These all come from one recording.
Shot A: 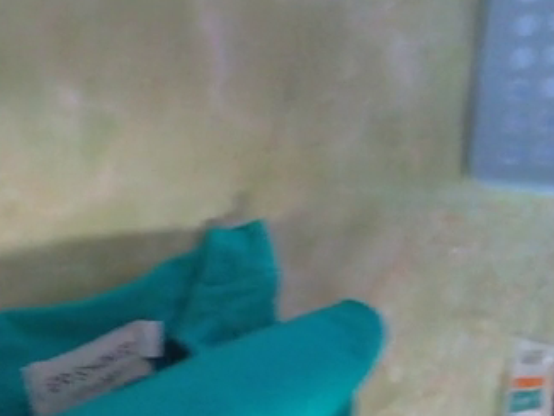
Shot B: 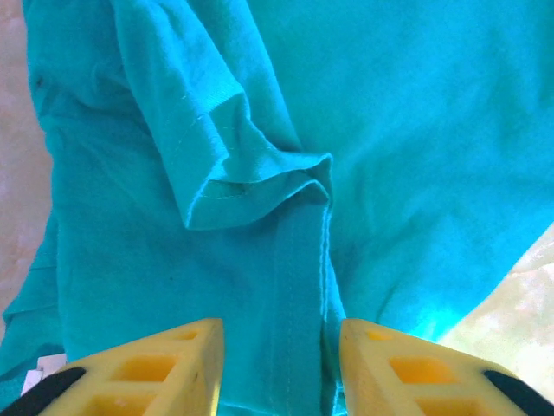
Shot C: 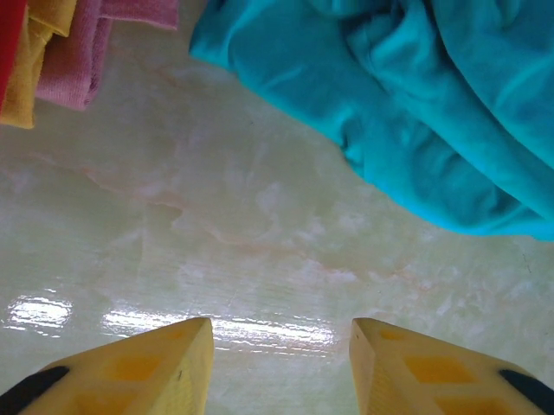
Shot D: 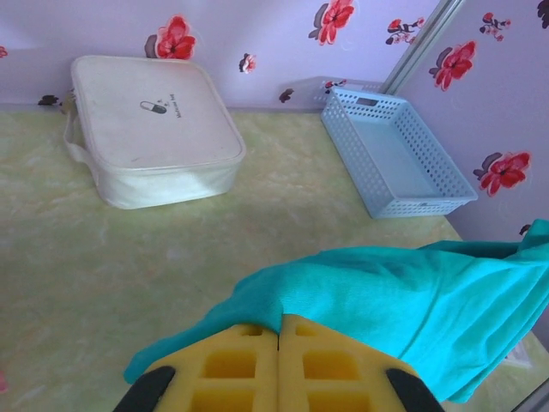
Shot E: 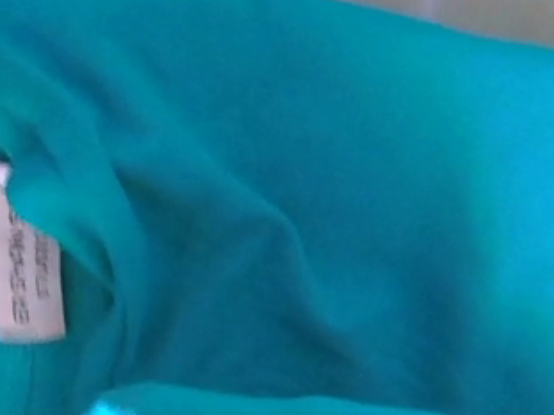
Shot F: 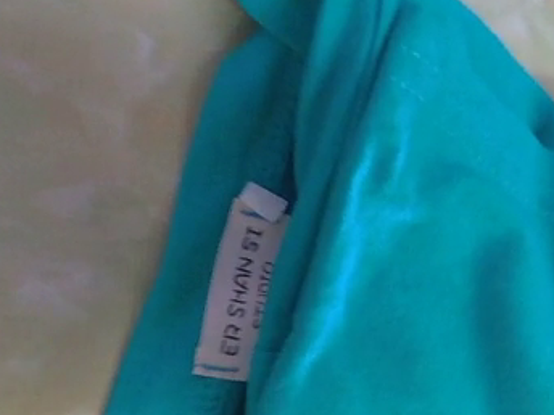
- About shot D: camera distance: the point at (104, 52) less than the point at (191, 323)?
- No
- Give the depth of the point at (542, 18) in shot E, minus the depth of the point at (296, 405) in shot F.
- 3.4 centimetres
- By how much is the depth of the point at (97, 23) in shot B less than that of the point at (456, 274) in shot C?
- 12.2 centimetres
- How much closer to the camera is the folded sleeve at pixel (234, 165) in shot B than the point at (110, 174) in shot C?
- 3.2 centimetres
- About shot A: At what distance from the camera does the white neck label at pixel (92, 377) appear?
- Roughly 16.9 centimetres
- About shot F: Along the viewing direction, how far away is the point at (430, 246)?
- Roughly 14.0 centimetres
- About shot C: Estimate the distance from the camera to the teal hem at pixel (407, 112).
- Roughly 16.9 centimetres
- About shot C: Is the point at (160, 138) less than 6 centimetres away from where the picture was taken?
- No
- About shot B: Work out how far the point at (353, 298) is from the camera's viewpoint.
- Roughly 12.3 centimetres
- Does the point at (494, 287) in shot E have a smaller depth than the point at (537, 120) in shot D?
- Yes
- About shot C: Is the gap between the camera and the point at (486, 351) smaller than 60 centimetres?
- Yes
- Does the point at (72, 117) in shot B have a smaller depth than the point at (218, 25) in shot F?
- Yes
